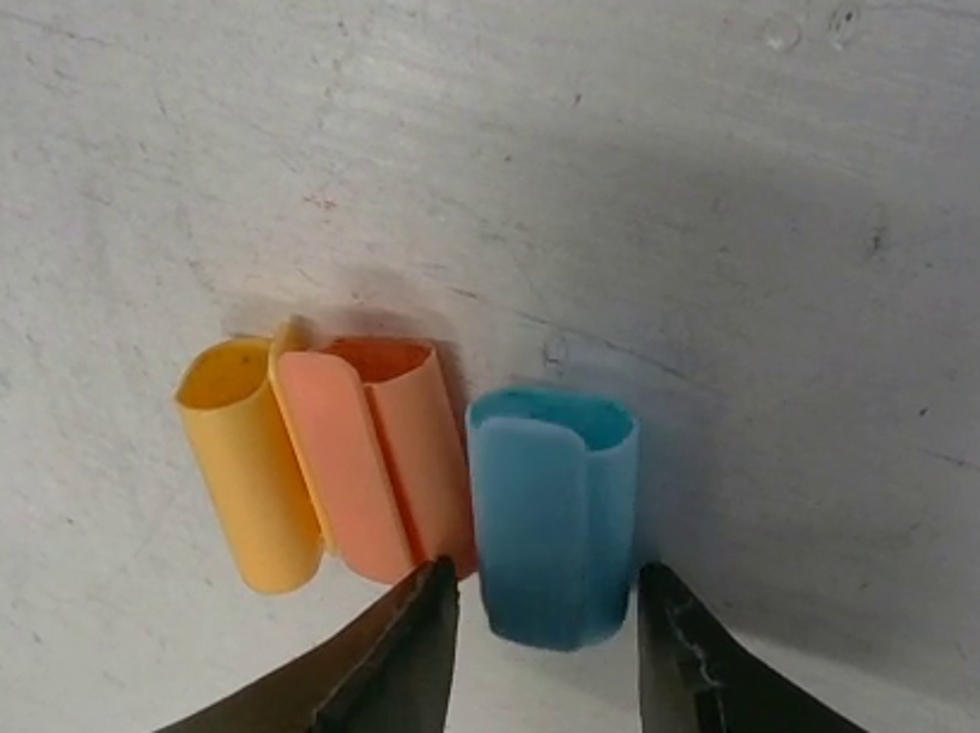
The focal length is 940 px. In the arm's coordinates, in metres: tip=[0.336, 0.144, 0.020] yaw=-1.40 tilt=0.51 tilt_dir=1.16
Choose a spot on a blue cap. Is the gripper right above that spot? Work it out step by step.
Blue cap: at (549, 449)
Spot straight below the gripper: (545, 585)
Gap right in the image ≈ 0.005 m
Gap up in the image ≈ 0.032 m
Image right, in the arm's axes = (cos(yaw), sin(yaw)) = (cos(-1.40), sin(-1.40)) = (0.170, -0.985)
Image up, in the arm's axes = (-sin(yaw), cos(yaw)) = (0.985, 0.170)
Move = gap right × image right + gap up × image up = 0.005 × (0.170, -0.985) + 0.032 × (0.985, 0.170) = (0.032, 0.001) m
New position = tip + move = (0.336, 0.144) + (0.032, 0.001) = (0.368, 0.145) m
Distance to move = √(0.032² + 0.001²) = 0.032 m
Lined up (within 0.02 m)? 0.032 ≥ 0.02, so no
